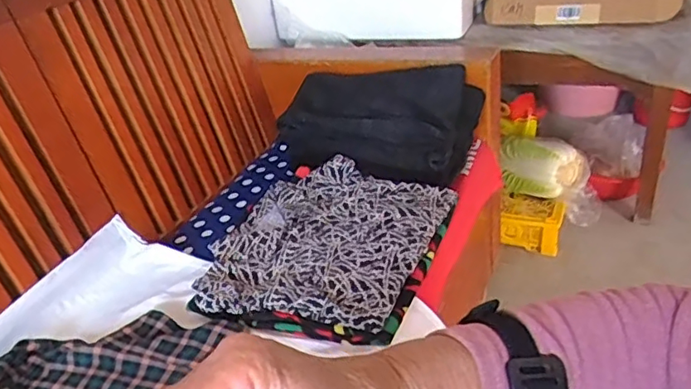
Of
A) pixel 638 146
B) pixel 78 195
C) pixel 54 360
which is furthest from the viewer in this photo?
pixel 638 146

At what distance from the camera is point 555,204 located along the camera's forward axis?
139.6cm

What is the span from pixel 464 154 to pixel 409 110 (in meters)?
0.125

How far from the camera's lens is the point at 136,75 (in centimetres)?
99.1

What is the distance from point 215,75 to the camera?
1.144m

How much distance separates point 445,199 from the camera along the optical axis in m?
0.897

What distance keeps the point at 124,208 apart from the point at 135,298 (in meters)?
0.160

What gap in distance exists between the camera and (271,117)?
1.285m

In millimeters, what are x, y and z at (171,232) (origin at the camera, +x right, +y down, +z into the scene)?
(-315, 68, 1031)

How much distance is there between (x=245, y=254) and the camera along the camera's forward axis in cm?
87.0

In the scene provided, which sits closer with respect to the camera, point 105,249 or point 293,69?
point 105,249

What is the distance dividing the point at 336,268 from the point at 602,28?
2.916ft

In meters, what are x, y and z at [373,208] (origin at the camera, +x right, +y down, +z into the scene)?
(0.044, 0.022, 0.896)

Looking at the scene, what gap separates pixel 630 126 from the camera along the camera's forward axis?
166.8 centimetres

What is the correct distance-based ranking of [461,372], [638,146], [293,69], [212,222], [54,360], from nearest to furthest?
[461,372], [54,360], [212,222], [293,69], [638,146]

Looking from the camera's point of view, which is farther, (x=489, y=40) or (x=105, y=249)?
(x=489, y=40)

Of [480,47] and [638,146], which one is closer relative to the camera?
[480,47]

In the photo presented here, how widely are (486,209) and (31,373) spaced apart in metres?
0.851

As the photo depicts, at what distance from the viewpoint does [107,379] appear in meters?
0.713

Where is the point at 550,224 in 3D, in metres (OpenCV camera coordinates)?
(0.494, 0.073, 1.370)

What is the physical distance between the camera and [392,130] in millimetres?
1003

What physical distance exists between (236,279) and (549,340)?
581mm

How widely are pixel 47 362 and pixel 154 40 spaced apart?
576 millimetres
